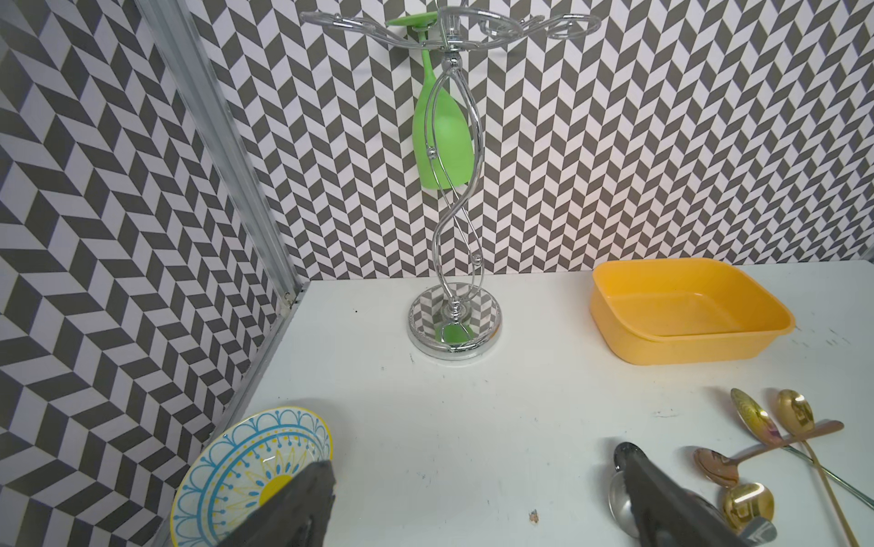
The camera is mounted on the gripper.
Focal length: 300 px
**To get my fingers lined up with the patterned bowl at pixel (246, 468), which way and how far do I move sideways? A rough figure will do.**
My estimate is 21 cm left.

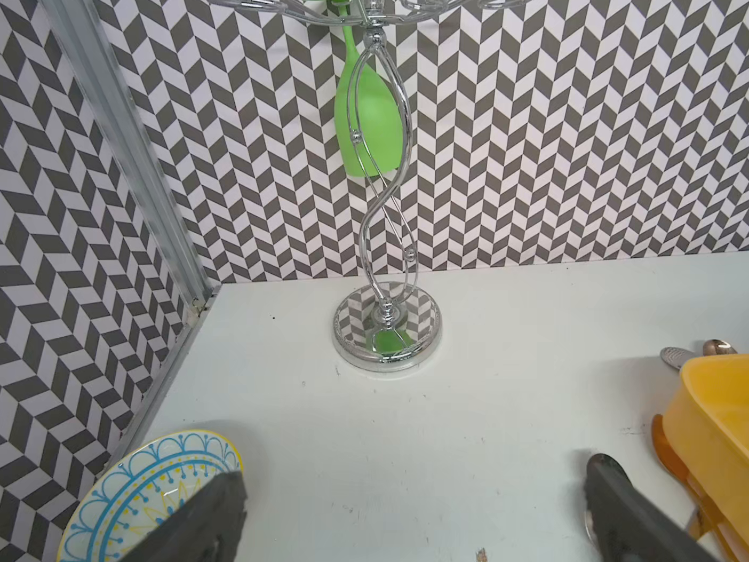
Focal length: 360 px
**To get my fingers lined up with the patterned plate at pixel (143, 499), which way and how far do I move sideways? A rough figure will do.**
My estimate is 21 cm left.

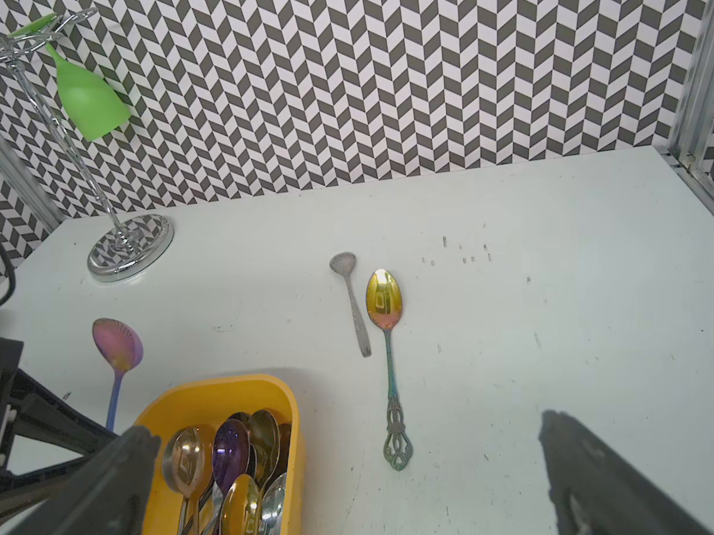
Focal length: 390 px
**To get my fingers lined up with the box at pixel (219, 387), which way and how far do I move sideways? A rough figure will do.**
My estimate is 10 cm left.

